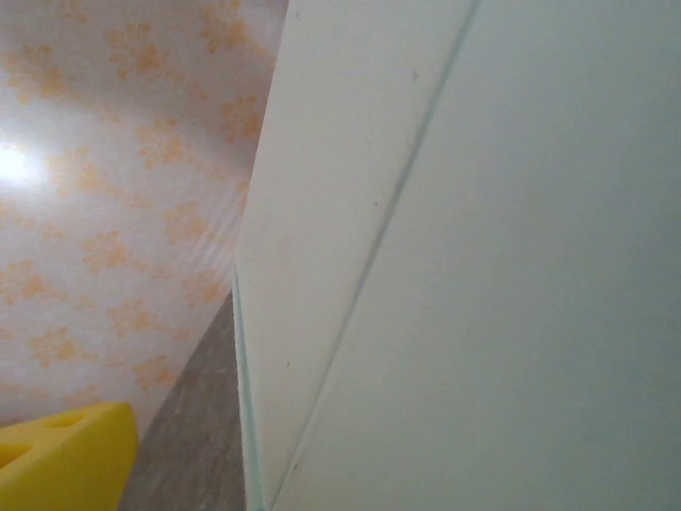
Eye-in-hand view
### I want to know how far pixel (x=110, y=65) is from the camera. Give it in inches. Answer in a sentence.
The estimated depth of pixel (x=110, y=65) from the camera is 16.3in.

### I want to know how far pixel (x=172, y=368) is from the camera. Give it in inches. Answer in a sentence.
The estimated depth of pixel (x=172, y=368) from the camera is 23.0in.

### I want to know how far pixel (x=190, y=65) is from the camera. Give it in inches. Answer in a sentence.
The estimated depth of pixel (x=190, y=65) from the camera is 17.4in.

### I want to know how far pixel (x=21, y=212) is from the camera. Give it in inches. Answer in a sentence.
The estimated depth of pixel (x=21, y=212) from the camera is 17.3in.

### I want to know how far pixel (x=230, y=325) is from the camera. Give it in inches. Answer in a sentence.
The estimated depth of pixel (x=230, y=325) from the camera is 20.6in.

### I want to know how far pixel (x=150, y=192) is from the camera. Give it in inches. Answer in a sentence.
The estimated depth of pixel (x=150, y=192) from the camera is 18.8in.

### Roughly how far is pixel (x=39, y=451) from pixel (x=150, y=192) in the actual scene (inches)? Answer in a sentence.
The distance separating pixel (x=39, y=451) and pixel (x=150, y=192) is roughly 17.9in.

